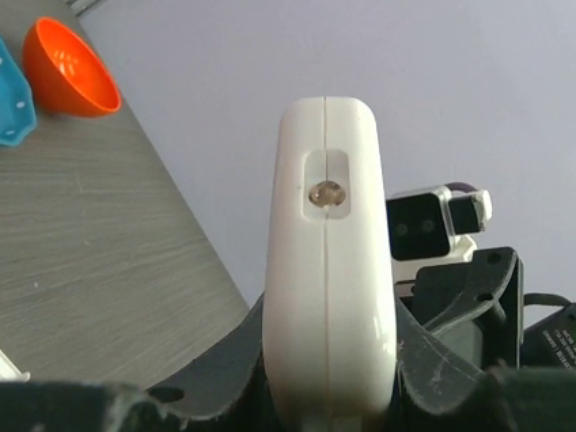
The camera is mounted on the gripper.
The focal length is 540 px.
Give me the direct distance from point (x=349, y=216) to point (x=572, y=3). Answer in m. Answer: 0.808 m
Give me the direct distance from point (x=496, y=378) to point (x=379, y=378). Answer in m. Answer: 0.033 m
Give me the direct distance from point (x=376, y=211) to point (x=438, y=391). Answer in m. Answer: 0.026 m
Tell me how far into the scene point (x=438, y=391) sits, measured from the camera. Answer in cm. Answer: 6.9 cm
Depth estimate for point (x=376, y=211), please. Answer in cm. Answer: 7.3 cm
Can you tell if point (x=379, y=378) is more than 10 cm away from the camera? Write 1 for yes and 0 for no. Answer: 0
